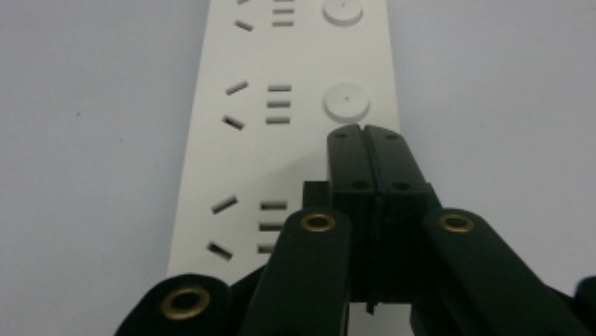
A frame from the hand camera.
Report the depth value at the power strip at pixel (301, 58). Report lengths in millimetres. No need to be exact. Answer in a sentence.
Answer:
The z-distance from the camera to the power strip at pixel (301, 58) is 143 mm.
Give me the direct distance from the power strip at pixel (301, 58) to the spot at (387, 316). Report lengths in millimetres. No need to be exact. Answer in a sentence.
Answer:
The 3D distance between the power strip at pixel (301, 58) and the spot at (387, 316) comes to 92 mm.
distance from camera to the spot at (113, 183)? Report lengths in millimetres. No need to be exact. Answer in a sentence.
Answer:
The camera sees the spot at (113, 183) at a depth of 163 mm.
Estimate the distance between the camera and the spot at (213, 223). Report lengths in millimetres. No need to be exact. Answer in a sentence.
Answer:
The spot at (213, 223) has a depth from the camera of 117 mm.
camera to the spot at (357, 318) distance pls
Report lengths in millimetres. No need to be exact. Answer in a sentence.
Answer:
The spot at (357, 318) has a depth from the camera of 87 mm.
How far is the spot at (94, 150) from where the picture was taken? Report lengths in millimetres. No need to be exact. Answer in a sentence.
Answer:
Relative to the camera, the spot at (94, 150) sits at a depth of 171 mm.
If I'm looking through this camera, how far away is the spot at (570, 172)? Report lengths in millimetres. No need to be exact. Answer in a sentence.
Answer:
In this image, the depth of the spot at (570, 172) is roughly 150 mm.
